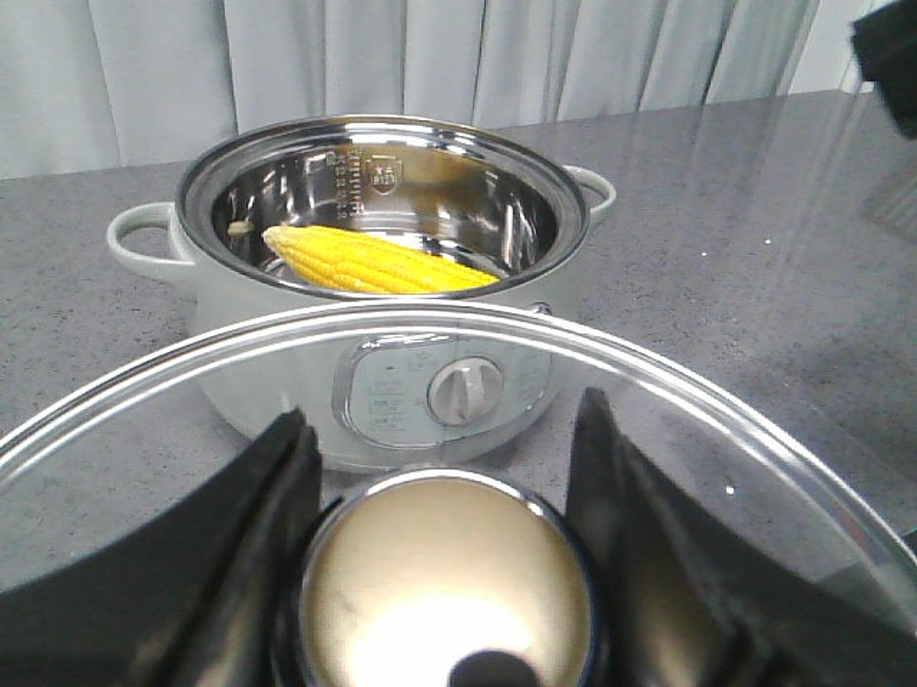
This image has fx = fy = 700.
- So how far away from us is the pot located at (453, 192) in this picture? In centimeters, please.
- The range from the camera to the pot located at (453, 192) is 51 centimeters.
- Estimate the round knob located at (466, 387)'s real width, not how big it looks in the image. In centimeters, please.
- Width-wise, the round knob located at (466, 387) comes in at 4 centimeters.
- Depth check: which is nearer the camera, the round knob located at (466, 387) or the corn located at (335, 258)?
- The nearer to the camera, of the round knob located at (466, 387) and the corn located at (335, 258), is the round knob.
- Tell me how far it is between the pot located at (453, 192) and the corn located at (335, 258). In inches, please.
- As the crow flies, the pot located at (453, 192) to the corn located at (335, 258) is 5 inches.
